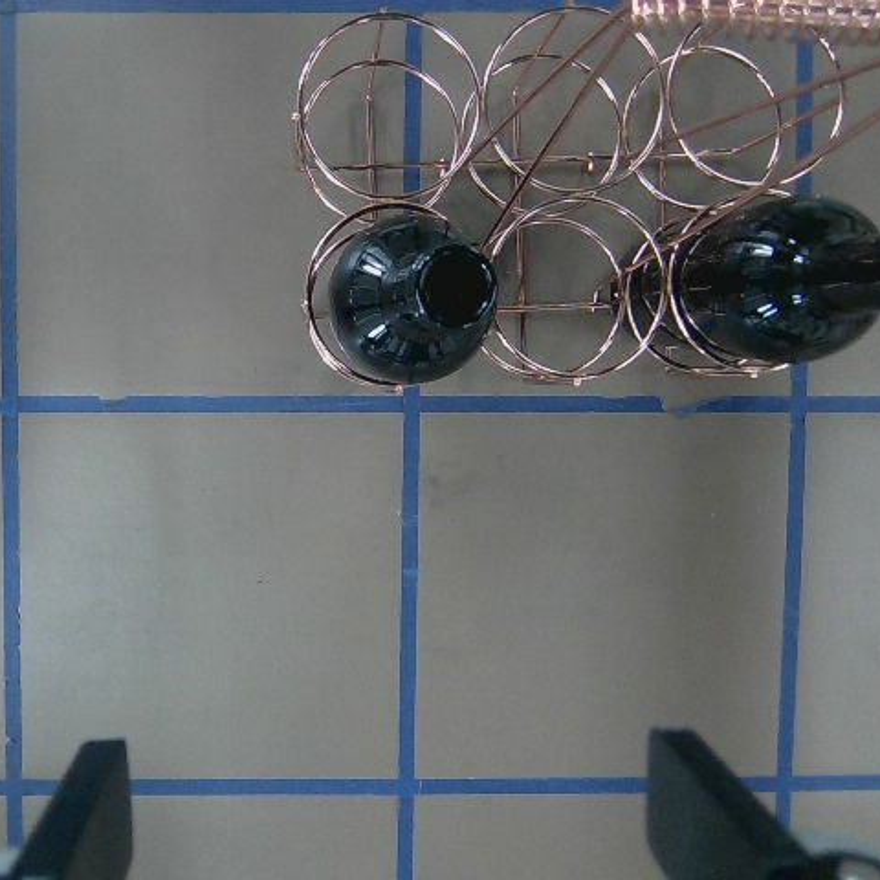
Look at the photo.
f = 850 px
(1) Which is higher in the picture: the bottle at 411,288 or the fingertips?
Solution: The bottle at 411,288.
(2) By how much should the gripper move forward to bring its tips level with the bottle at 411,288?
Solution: About 11.8 cm.
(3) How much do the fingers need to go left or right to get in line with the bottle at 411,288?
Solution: 1.7 cm to the right.
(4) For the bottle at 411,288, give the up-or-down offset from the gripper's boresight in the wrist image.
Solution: 9.6 cm up.
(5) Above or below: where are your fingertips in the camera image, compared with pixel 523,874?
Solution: Above.
